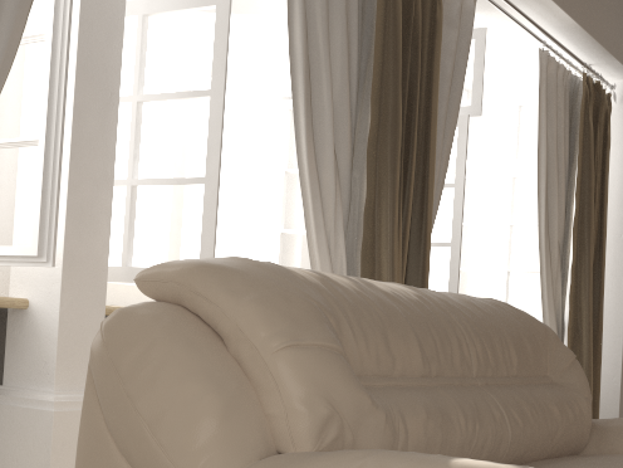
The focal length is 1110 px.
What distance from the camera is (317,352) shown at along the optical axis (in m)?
2.03

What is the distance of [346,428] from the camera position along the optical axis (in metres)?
2.03

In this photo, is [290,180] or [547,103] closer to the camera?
[290,180]

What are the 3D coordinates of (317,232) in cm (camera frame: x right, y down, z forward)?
(2, 0, 366)

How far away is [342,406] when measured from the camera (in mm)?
2024

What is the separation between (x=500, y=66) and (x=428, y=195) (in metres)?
2.40

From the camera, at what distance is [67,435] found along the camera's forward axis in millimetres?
3048

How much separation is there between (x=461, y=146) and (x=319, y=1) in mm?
1723

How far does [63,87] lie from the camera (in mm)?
2800

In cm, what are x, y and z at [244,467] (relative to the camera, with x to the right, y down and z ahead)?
(-12, 40, 190)

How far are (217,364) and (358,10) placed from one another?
2138mm

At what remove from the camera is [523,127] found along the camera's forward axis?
6.78m

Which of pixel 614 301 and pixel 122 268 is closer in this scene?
pixel 122 268

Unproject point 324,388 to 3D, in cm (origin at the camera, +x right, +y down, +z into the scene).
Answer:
(2, 28, 200)

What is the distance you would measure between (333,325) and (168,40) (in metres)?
2.49

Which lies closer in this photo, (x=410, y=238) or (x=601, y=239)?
(x=410, y=238)

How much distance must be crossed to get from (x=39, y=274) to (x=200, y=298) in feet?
3.90

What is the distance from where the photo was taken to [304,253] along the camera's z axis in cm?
503

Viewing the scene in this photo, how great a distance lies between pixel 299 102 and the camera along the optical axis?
11.7 ft

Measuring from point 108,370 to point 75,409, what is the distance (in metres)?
1.12

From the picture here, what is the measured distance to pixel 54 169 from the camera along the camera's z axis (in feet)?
9.13

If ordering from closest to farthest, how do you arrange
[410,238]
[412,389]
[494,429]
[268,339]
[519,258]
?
[268,339], [412,389], [494,429], [410,238], [519,258]

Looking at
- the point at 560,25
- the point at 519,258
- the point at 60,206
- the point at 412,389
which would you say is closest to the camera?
the point at 412,389
